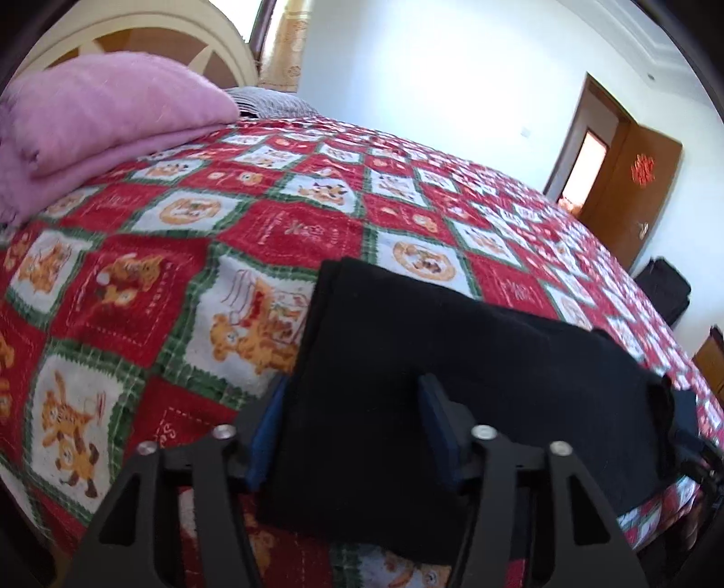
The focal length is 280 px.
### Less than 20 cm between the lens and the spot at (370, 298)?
Yes.

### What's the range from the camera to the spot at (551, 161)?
The depth is 182.2 cm.

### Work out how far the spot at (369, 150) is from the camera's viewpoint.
Around 53.8 cm.

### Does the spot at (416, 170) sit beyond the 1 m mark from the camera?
No.

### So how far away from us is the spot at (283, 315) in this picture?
The depth is 13.6 cm.

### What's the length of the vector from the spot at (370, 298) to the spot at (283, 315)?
About 4.5 cm apart.

